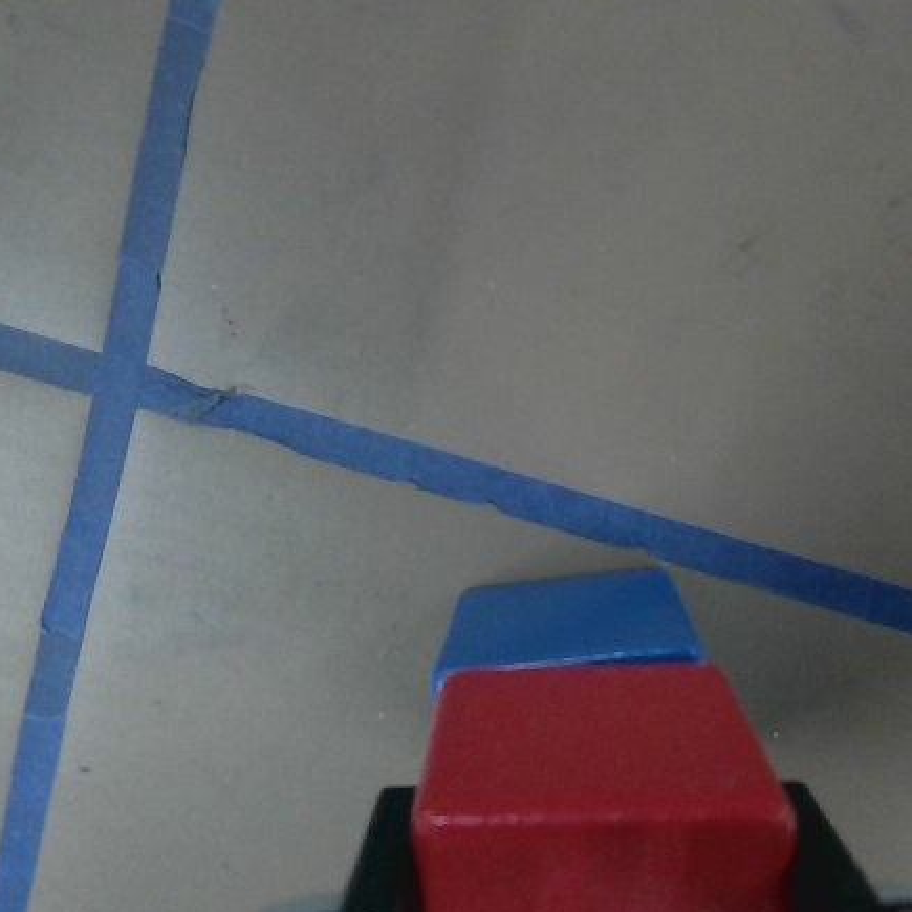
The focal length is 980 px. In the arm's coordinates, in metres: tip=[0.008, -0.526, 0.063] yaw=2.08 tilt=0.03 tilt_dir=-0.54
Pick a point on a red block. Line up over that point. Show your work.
Red block: at (604, 820)
Where the gripper would land: (589, 837)
Offset right in the image: about 0.000 m
Offset up in the image: about 0.019 m
Image right, in the arm's axes = (cos(yaw), sin(yaw)) = (cos(2.08), sin(2.08)) = (-0.487, 0.873)
Image up, in the arm's axes = (-sin(yaw), cos(yaw)) = (-0.873, -0.487)
Move = offset right * image right + offset up * image up = 0.000 * (-0.487, 0.873) + 0.019 * (-0.873, -0.487) = (-0.017, -0.009) m
Target = tip + move = (0.008, -0.526) + (-0.017, -0.009) = (-0.009, -0.535) m
Length of the move = sqrt((-0.017)^2 + (-0.009)^2) = 0.019 m
Lined up to begin with (within 0.02 m)? 0.019 < 0.02, so yes
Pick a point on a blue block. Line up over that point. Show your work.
Blue block: at (627, 617)
Where the gripper would land: (589, 837)
Offset right in the image: about 0.009 m
Offset up in the image: about 0.028 m
Image right, in the arm's axes = (cos(yaw), sin(yaw)) = (cos(2.08), sin(2.08)) = (-0.487, 0.873)
Image up, in the arm's axes = (-sin(yaw), cos(yaw)) = (-0.873, -0.487)
Move = offset right * image right + offset up * image up = 0.009 * (-0.487, 0.873) + 0.028 * (-0.873, -0.487) = (-0.029, -0.006) m
Target = tip + move = (0.008, -0.526) + (-0.029, -0.006) = (-0.021, -0.532) m
Length of the move = sqrt((-0.029)^2 + (-0.006)^2) = 0.030 m
Lined up to begin with (within 0.02 m)? 0.030 >= 0.02, so no
